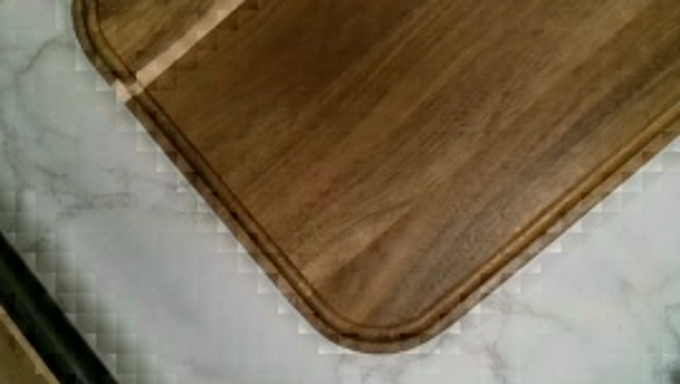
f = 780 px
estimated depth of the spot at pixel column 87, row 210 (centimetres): 48.3
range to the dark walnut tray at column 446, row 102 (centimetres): 44.3
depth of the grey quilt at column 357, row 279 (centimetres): not visible
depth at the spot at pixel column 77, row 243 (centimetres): 48.4
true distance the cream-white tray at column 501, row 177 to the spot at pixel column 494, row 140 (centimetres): cream-white tray not found
